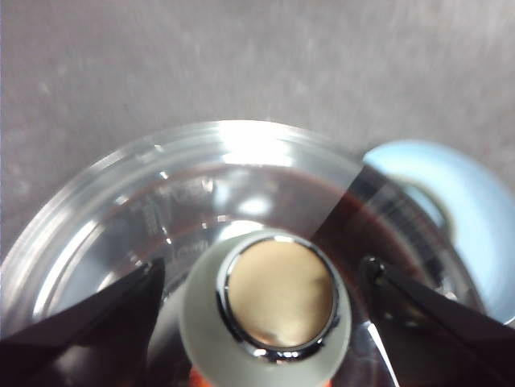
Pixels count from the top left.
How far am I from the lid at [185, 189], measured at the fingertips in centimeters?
12.1 centimeters
